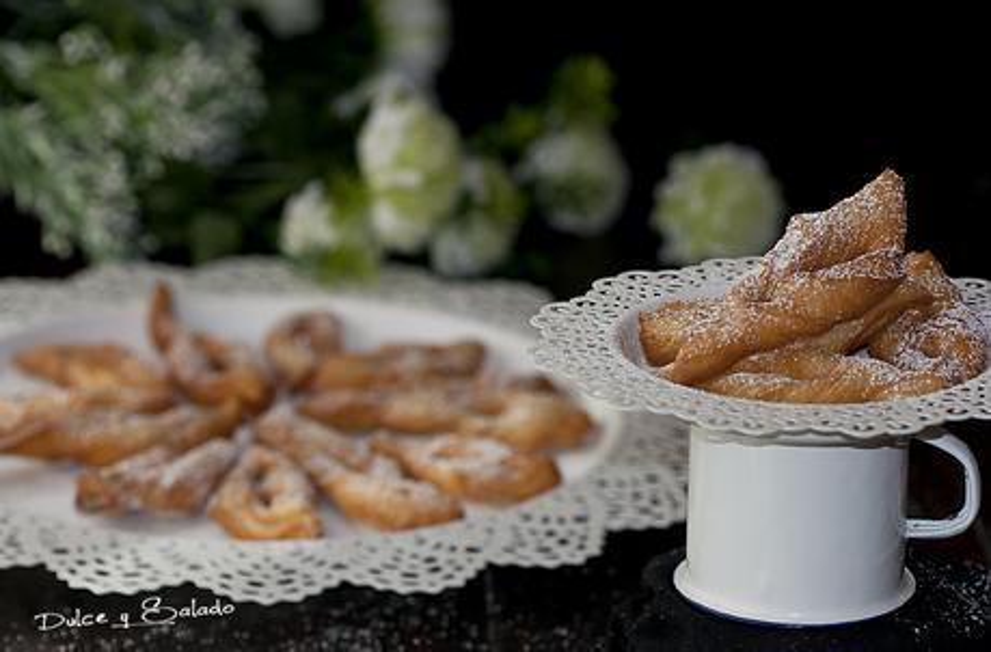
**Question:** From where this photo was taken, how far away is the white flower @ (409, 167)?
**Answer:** 5 ft

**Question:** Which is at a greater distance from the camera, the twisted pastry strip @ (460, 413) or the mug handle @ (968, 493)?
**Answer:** The twisted pastry strip

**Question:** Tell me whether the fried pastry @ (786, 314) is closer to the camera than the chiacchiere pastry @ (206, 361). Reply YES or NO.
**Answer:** YES

